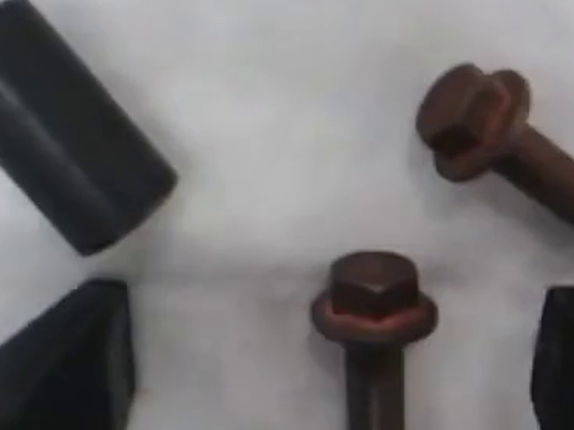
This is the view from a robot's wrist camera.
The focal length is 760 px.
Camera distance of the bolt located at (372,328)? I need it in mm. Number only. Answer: 122
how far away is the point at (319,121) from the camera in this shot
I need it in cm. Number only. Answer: 12.8
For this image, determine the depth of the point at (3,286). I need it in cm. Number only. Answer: 12.5
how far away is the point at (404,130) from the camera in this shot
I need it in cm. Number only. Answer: 13.1
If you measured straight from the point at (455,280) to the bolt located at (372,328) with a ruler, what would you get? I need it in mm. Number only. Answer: 25
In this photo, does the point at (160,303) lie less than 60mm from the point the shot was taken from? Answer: Nope
